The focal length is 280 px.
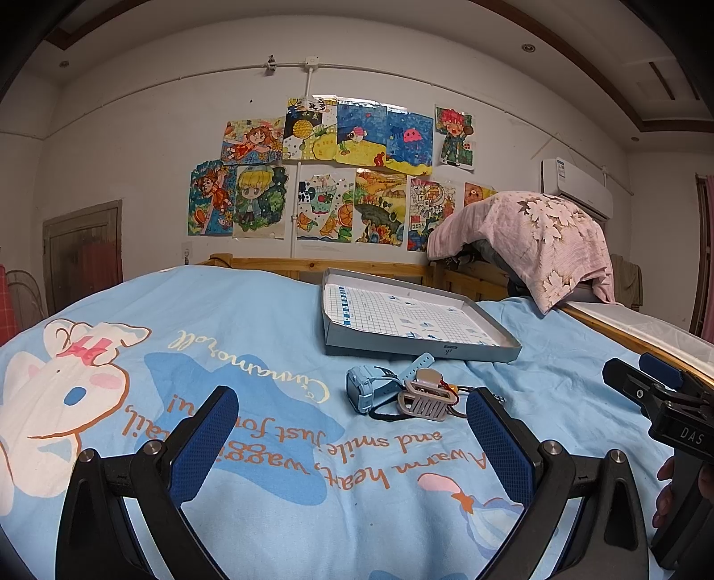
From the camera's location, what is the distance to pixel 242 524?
0.393 feet

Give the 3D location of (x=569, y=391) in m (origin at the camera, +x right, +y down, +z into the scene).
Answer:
(0.307, 0.115, 0.288)

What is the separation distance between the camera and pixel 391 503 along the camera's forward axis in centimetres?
16.8

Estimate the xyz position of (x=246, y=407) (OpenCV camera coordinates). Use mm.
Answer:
(-100, 90, 234)

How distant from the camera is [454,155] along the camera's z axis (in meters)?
1.226

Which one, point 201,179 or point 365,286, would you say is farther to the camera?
point 201,179

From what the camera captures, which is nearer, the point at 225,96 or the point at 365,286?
the point at 365,286

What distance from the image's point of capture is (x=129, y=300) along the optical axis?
319 millimetres

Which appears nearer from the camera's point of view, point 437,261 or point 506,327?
point 506,327

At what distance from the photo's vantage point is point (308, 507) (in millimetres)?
150

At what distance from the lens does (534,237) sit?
0.624 metres

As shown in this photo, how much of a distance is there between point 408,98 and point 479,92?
1.661 ft

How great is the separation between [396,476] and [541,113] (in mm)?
2199

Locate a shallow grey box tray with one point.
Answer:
[421,349]

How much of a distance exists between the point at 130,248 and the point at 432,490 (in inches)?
64.71

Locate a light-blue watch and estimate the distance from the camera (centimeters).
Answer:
(363,390), 27.7 centimeters

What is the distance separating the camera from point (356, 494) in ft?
0.596

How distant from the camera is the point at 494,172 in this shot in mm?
1280

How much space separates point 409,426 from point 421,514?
0.118 metres
